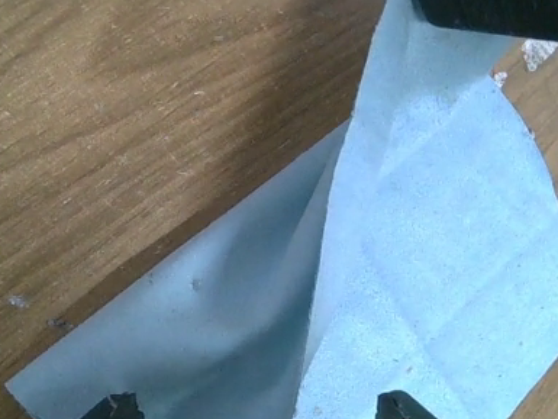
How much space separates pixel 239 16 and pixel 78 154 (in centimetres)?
4.6

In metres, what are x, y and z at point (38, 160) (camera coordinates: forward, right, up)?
(0.100, -0.043, 0.009)

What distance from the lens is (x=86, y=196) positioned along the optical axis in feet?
0.338

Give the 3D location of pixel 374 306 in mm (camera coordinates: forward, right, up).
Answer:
(129, 22, -22)

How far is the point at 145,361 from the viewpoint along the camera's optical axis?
0.101 metres

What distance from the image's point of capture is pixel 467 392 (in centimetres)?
13.8

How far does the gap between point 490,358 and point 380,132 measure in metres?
0.065

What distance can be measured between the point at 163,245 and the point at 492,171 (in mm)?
89

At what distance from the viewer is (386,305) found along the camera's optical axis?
5.13 inches

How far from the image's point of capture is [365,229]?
130 millimetres

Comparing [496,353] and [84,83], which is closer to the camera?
[84,83]

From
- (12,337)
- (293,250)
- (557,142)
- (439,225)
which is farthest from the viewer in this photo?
(557,142)

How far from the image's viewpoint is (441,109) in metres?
0.143

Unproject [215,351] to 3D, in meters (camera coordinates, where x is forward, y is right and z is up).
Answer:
(0.106, -0.012, -0.027)

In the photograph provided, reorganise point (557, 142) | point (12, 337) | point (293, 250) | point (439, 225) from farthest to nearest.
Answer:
point (557, 142), point (439, 225), point (293, 250), point (12, 337)

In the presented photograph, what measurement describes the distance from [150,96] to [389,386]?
8.1 cm

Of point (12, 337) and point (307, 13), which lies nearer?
point (12, 337)

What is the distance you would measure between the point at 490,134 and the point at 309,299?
72mm

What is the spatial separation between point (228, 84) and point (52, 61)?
0.114 ft

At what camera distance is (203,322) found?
10.6cm

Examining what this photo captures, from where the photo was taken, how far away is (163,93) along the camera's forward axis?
0.367 feet

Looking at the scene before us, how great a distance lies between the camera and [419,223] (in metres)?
0.137

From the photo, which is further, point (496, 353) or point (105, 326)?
point (496, 353)
